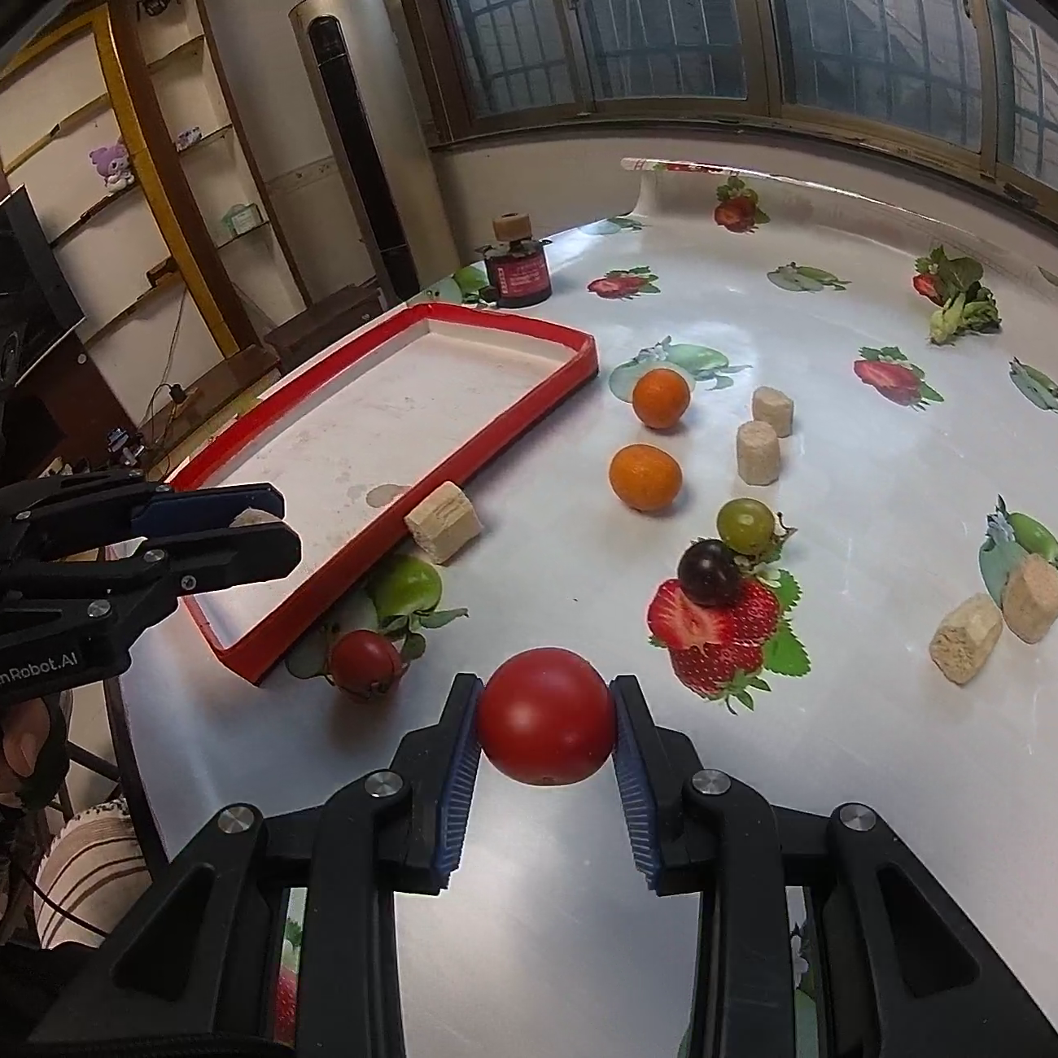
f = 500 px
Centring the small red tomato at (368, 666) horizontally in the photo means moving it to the right.
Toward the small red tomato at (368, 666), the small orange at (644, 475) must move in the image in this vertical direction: down.
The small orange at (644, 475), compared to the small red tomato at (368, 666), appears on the right side in the image.
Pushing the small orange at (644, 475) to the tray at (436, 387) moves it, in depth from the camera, farther
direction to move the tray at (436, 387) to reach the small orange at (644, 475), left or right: right
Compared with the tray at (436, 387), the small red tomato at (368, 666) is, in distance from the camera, closer.
